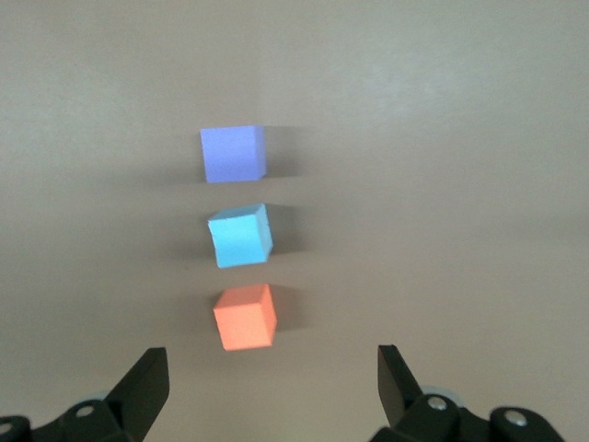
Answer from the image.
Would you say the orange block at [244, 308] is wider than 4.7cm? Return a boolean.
true

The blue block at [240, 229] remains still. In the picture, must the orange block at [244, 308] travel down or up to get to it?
up

